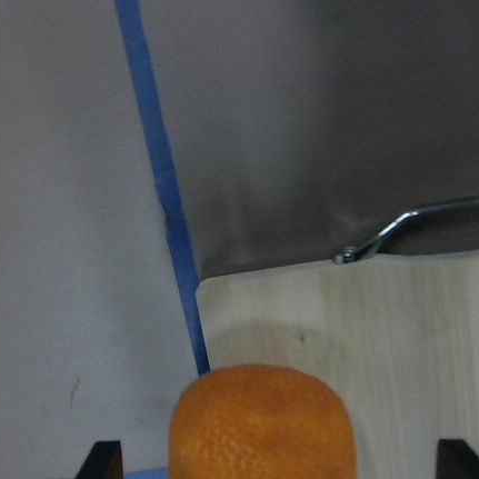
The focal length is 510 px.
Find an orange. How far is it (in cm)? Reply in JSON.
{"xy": [262, 445], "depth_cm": 16.0}
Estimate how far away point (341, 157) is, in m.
0.20
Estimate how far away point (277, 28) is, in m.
0.19
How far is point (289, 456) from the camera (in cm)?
15.9
